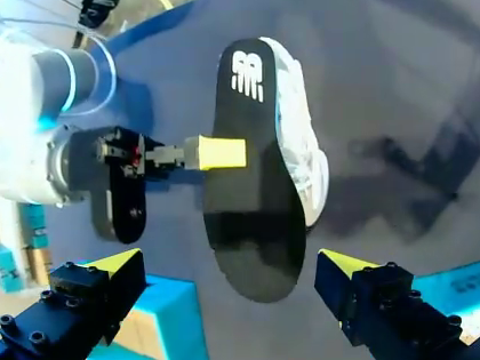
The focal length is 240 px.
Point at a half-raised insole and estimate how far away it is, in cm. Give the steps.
Position in the image: (252, 207)
Opposite edges: (204, 180), (285, 165)
Apparent span = sqrt((285 - 204)^2 + (180 - 165)^2) = 82 px
Actual span: about 7.2 cm
Depth = focal length * actual span / apparent span = 240 * 7.2 / 82 = 21.1 cm
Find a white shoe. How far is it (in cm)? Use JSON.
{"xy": [305, 161], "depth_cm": 29.8}
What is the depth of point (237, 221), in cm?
20.6
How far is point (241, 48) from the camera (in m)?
0.23
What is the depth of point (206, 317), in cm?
44.2
